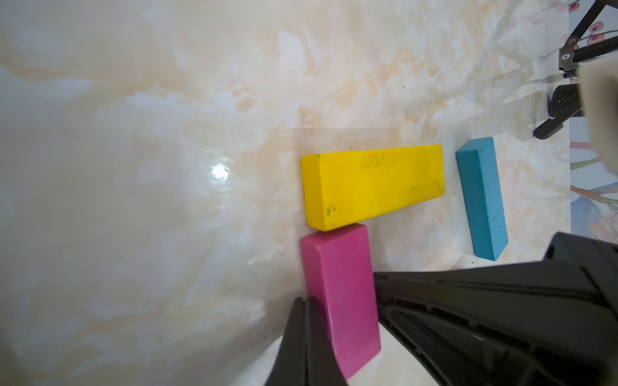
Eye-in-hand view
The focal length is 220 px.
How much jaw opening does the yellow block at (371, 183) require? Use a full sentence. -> In reality, the yellow block at (371, 183) is 2.8 centimetres wide.
